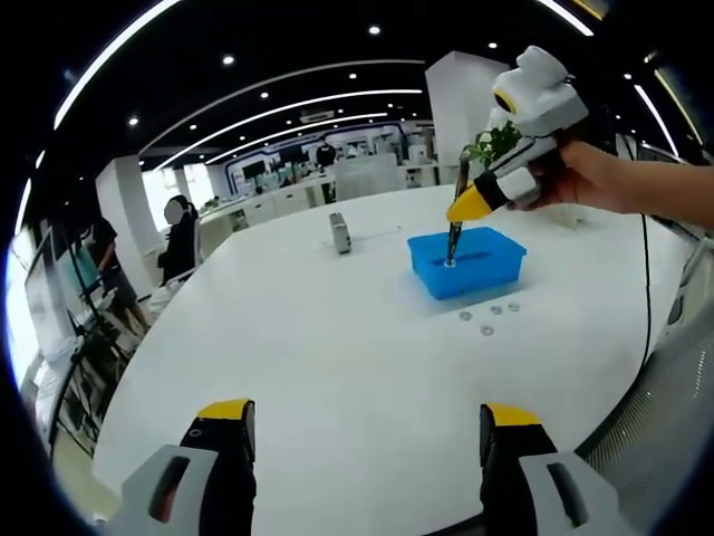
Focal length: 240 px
Which is at a greater distance from the camera, pixel (348,381) or pixel (289,130)? -> Pixel (289,130)
I need the actual distance from pixel (348,381) to pixel (289,130), not the on-screen one. A rough figure will do. -> 5.8 m
Distance of pixel (356,142) from the lens? A rough figure will do. -> 4.6 m
How far apart, point to point, are pixel (266,183) and pixel (262,303)? A rough figure will do. -> 5.1 m
